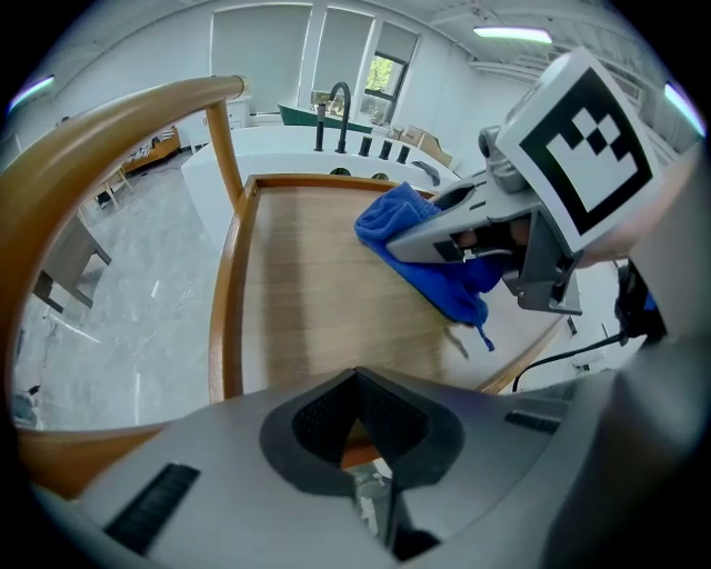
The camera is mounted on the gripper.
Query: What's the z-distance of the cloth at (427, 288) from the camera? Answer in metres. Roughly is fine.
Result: Roughly 0.15 m.
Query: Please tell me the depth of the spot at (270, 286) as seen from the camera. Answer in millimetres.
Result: Roughly 132 mm.
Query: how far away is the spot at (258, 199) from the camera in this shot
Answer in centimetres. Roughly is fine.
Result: Roughly 18 cm.
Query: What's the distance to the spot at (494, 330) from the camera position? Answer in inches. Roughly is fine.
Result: Roughly 6 in.
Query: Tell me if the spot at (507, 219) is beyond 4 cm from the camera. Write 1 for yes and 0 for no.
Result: 1
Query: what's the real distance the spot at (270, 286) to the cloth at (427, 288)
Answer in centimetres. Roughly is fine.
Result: Roughly 14 cm.
